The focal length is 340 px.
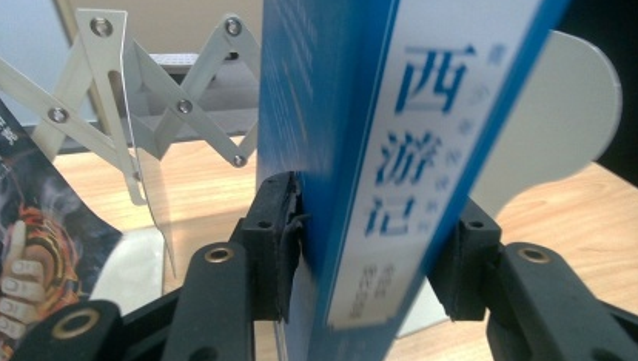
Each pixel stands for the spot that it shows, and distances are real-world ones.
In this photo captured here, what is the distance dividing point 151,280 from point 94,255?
0.04 m

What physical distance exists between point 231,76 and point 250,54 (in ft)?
6.03

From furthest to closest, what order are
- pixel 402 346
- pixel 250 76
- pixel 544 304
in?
1. pixel 250 76
2. pixel 402 346
3. pixel 544 304

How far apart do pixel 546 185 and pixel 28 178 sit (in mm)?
445

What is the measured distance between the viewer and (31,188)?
0.593 feet

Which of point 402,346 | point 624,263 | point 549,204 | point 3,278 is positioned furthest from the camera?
point 549,204

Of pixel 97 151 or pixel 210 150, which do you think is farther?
pixel 210 150

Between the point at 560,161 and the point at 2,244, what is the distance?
28.3cm

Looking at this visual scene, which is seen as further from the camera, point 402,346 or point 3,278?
point 402,346

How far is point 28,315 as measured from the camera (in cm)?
16.4

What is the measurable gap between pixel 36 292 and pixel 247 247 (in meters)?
0.17

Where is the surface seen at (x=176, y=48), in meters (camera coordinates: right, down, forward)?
(-0.549, -0.507, 1.281)

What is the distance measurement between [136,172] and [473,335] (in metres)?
0.25

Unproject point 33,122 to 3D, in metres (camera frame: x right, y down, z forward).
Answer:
(-0.168, -0.034, 0.195)

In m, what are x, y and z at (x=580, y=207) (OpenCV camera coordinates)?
(0.267, 0.028, 0.339)

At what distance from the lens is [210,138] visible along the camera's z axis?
23.9cm

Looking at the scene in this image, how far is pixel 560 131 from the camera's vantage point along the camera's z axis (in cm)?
17.5

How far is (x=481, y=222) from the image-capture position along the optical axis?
0.247ft

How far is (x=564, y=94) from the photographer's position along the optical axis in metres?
0.17

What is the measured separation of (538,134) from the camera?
0.19m

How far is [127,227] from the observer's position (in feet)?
0.84

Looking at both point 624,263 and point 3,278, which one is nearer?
point 3,278

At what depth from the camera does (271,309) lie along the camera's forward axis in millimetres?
76
